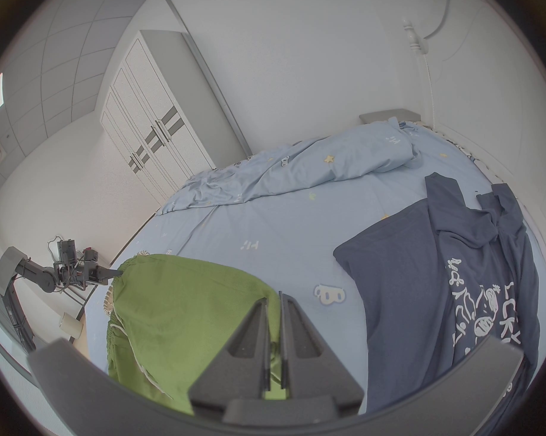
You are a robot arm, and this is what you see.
State how much farther from the camera the spot at (232, 88) is than the spot at (384, 207). Measure in centimeters. Round it. Answer in JSON.
=> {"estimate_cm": 88}
State how much farther from the camera the spot at (283, 96) is than the spot at (289, 282). Measure in centimeters. Round it. Answer in JSON.
=> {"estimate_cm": 86}
State how much farther from the camera the spot at (148, 100) is than the spot at (276, 259). Measure in centimeters. Round it. Answer in JSON.
=> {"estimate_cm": 59}
How far does the spot at (180, 136) lie from the point of view of this shot (centimeters)? Round it. Answer in JSON.
=> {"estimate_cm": 112}
